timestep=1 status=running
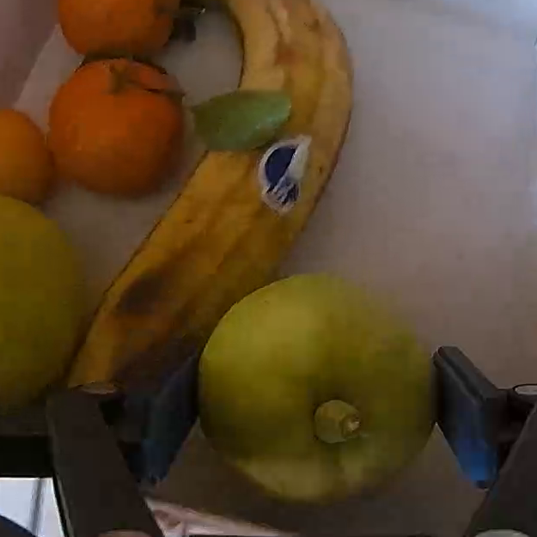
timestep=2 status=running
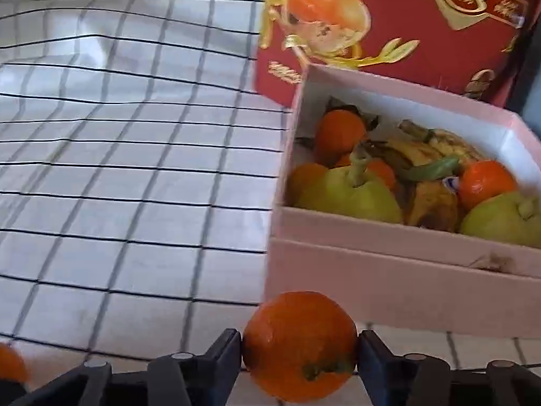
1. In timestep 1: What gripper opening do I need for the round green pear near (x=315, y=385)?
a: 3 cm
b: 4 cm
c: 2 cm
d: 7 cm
b
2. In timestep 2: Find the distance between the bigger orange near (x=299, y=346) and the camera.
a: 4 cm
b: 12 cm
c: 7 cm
b
